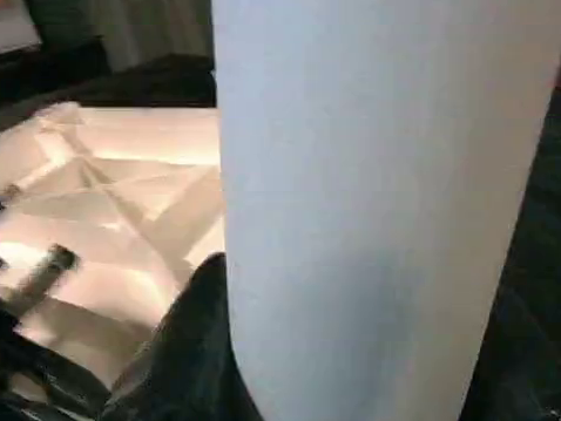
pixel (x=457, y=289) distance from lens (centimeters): 6.1
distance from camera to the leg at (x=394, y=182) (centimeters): 5.3
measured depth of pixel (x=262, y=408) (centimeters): 7.2
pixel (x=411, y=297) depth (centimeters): 5.9
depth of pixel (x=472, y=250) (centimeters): 5.9
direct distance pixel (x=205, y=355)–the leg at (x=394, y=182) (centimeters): 3.9
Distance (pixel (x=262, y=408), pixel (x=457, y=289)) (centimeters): 3.6
